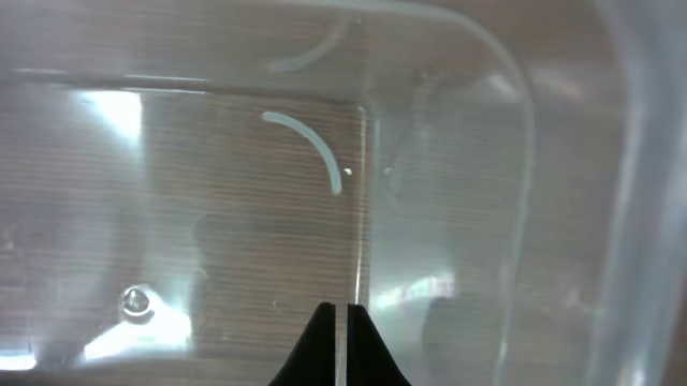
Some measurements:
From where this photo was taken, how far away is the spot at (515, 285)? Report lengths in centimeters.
15
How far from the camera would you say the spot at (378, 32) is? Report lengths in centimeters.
12
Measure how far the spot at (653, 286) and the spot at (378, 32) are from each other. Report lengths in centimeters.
16
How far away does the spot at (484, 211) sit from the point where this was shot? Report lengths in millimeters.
137
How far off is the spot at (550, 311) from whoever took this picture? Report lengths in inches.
6
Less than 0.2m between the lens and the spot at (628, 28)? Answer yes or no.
yes
